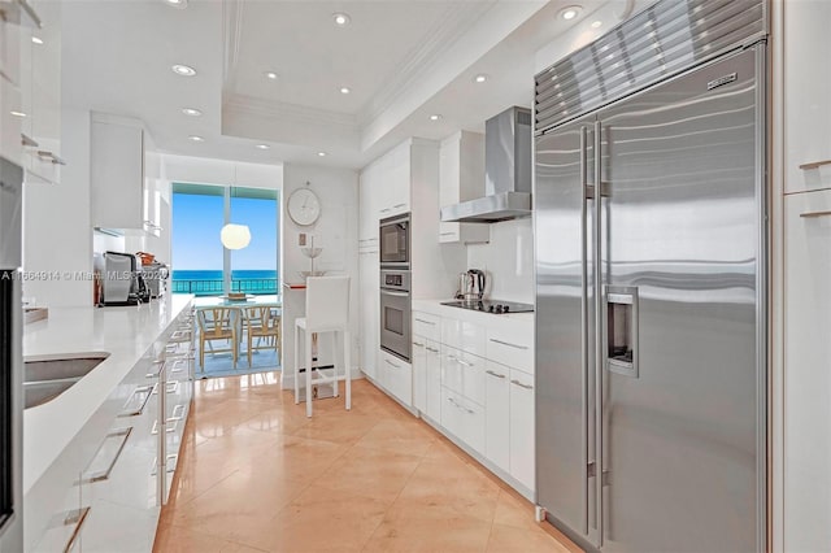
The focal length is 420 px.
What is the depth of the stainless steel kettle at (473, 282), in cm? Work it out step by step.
Opposite edges: (470, 268), (470, 301)
Physical span ≈ 27.4 cm
Span in the image = 301 - 268 = 33 px
Distance = focal length * physical span / span in the image = 420 * 27.4 / 33 = 348.7 cm
